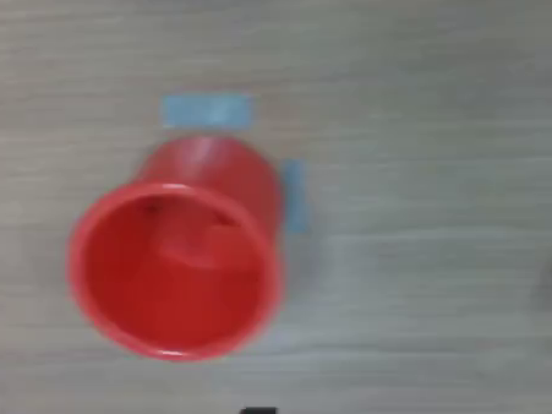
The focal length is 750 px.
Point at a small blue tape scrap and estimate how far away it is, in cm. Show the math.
Position in the image: (223, 112)
Opposite edges: (160, 112), (252, 112)
Size in pixels = 252 - 160 = 92 px
Real size ≈ 4.6 cm
Depth = focal length · real size / size in pixels = 750 · 4.6 / 92 = 37.5 cm
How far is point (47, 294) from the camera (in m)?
0.43
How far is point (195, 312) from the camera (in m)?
0.38
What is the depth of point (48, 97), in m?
0.38
